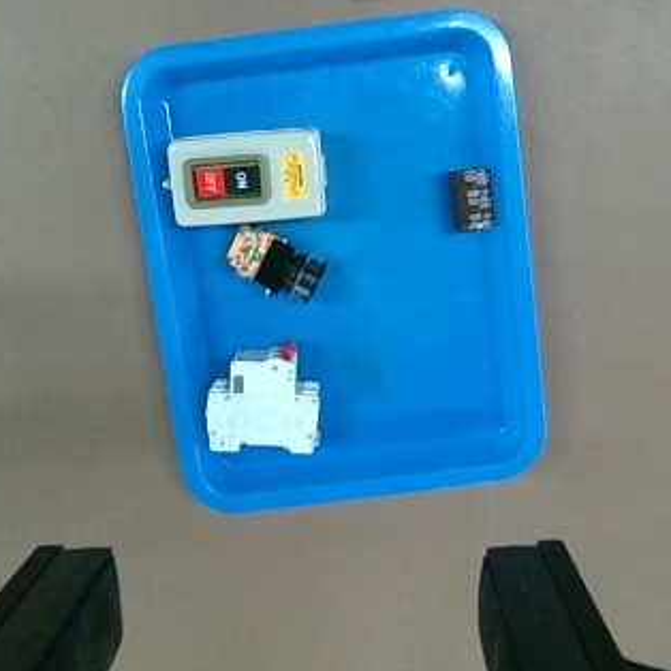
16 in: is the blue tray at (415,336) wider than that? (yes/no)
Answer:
no
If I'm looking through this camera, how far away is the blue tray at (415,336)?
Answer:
613 mm
